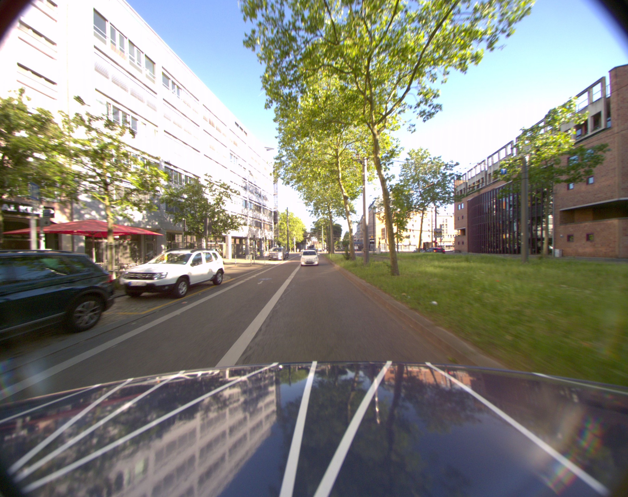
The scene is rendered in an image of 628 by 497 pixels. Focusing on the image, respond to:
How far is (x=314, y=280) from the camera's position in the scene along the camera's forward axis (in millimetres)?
11526

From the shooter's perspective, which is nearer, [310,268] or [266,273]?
[266,273]

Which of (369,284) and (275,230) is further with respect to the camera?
(275,230)

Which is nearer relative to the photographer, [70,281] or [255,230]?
[70,281]

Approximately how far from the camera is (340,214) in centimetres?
3908

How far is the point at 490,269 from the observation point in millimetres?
12887

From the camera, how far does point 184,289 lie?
752cm

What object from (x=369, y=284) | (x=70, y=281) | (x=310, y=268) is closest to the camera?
(x=70, y=281)

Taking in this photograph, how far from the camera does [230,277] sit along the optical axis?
535 inches

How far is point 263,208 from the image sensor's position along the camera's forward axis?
151 ft

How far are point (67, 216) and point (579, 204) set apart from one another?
5080 cm

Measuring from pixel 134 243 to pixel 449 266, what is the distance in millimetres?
28991

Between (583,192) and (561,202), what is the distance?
3.10 meters

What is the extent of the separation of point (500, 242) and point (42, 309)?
50241 mm

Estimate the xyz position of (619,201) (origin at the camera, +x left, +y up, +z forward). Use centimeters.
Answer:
(-3272, 532, 2369)

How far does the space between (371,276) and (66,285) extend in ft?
31.7

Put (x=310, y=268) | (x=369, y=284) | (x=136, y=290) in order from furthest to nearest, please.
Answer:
(x=310, y=268)
(x=369, y=284)
(x=136, y=290)

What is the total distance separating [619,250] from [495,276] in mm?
25595

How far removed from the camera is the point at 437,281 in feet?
27.2

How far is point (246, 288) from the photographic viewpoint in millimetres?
9829

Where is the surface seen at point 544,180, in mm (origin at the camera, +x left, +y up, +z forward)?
(-14869, 4591, 14331)

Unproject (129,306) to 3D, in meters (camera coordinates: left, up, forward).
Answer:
(5.81, -1.72, 6.91)

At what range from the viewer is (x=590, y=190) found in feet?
83.9
